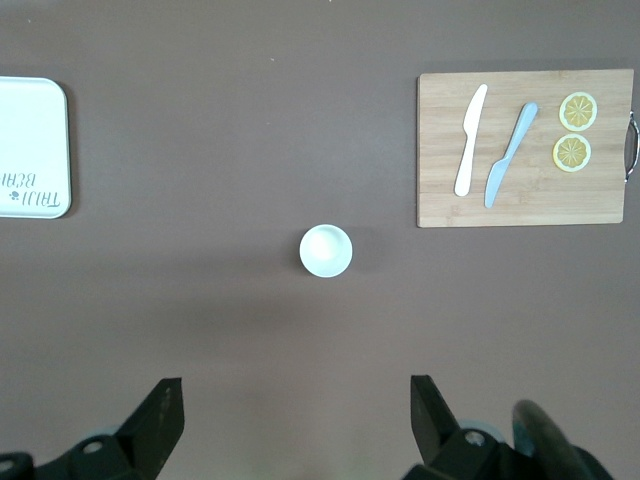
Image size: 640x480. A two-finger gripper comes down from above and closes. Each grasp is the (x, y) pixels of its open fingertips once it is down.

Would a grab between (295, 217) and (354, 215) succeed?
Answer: No

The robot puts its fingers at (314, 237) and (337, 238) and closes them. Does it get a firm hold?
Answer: No

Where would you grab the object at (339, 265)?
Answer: [[296, 248], [354, 247]]

